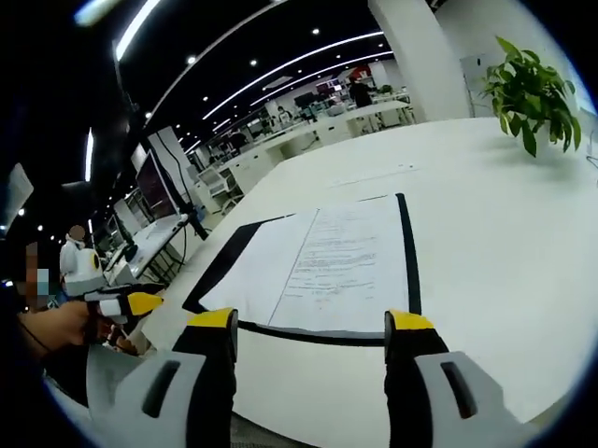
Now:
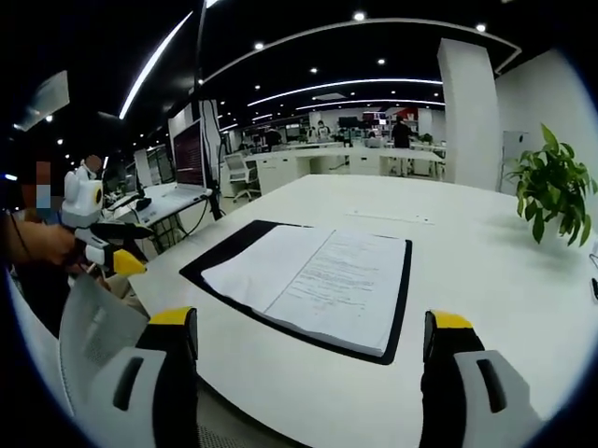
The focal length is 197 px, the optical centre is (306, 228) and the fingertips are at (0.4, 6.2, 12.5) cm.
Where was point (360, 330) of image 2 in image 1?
[373, 314]
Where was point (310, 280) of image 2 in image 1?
[306, 272]
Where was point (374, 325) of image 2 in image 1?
[387, 303]
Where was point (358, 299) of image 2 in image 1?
[362, 278]
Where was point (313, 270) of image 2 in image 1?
[307, 260]
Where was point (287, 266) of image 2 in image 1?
[280, 265]
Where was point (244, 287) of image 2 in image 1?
[243, 302]
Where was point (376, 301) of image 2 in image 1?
[382, 274]
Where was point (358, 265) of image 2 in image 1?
[353, 239]
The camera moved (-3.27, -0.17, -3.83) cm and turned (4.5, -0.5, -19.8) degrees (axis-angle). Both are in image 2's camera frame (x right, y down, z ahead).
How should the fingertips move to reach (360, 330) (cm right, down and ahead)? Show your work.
In image 1: (373, 314)
Lens distortion: too large to triangulate
Estimated depth ≈ 23.2 cm
Right of the camera ≈ 7.1 cm
Down from the camera ≈ 13.7 cm
Offset = (right, down, depth) - fingertips = (7.1, 13.7, 23.2) - (0.4, 6.2, 12.5) = (6.7, 7.5, 10.7) cm
Between the fingers? no
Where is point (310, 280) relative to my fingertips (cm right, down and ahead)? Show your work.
In image 1: (306, 272)
Lens distortion: small
Without the rotation = (306, 272) rotated by (-4.5, 0.5, 19.8) degrees = (290, 286)
Parallax in x = 290 - 310 = -20 px
Pixels from centre = 290 - 306 = -16 px
Depth = (focal length · move right - pixels from centre · move ahead) / parallax = (197 · (-3.27) - (-16) · (-3.83)) / (-20) = (-644.19 - 61.28) / (-20) = -705.47 / (-20) = 35.3 cm
Right of the camera ≈ 0.7 cm
Down from the camera ≈ 9.5 cm
Offset = (right, down, depth) - fingertips = (0.7, 9.5, 35.3) - (0.4, 6.2, 12.5) = (0.3, 3.3, 22.8) cm
Between the fingers? no
